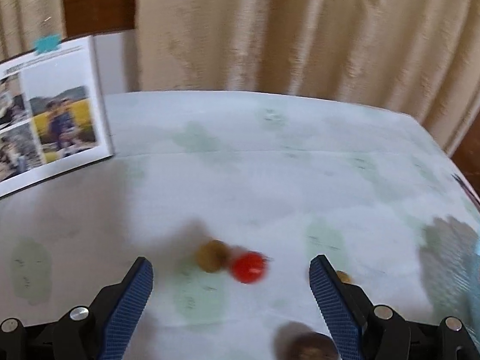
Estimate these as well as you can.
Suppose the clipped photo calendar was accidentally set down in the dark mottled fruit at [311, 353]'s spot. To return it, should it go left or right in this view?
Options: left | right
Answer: left
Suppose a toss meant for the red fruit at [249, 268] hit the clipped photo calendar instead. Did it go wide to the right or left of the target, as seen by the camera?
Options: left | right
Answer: left
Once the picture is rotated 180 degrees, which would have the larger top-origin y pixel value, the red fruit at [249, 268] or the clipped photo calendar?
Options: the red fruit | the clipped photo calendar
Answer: the clipped photo calendar
